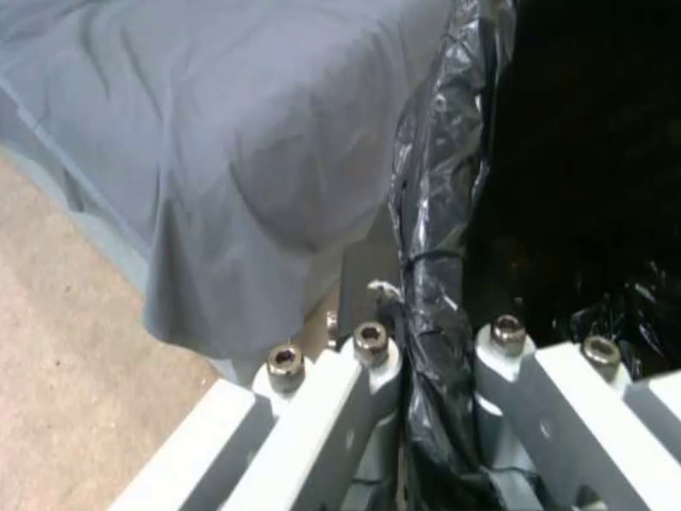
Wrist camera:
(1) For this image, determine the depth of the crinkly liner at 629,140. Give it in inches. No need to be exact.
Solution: ~8 inches
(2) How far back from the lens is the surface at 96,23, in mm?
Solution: ~645 millimeters
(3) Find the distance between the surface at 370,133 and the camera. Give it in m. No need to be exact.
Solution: ~0.54 meters
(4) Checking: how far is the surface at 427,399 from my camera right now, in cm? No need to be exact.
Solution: ~9 centimeters
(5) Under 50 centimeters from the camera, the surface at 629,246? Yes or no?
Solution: yes
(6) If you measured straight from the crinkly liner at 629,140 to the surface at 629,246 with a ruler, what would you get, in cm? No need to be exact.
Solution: ~4 centimeters
